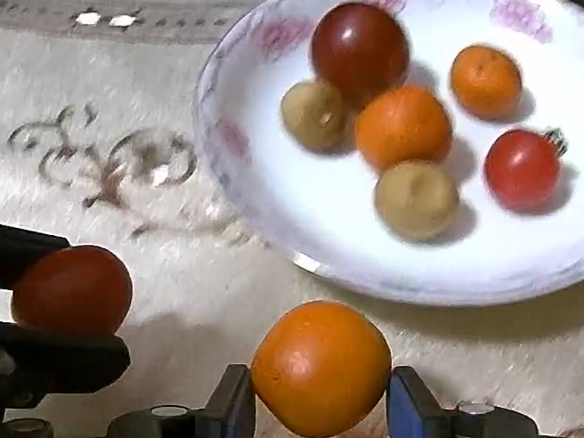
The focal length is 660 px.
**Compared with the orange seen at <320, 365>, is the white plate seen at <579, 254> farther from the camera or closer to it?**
farther

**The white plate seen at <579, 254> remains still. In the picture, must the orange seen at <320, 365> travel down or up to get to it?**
up

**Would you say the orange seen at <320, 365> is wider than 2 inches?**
no

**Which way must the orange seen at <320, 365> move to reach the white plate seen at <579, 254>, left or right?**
right

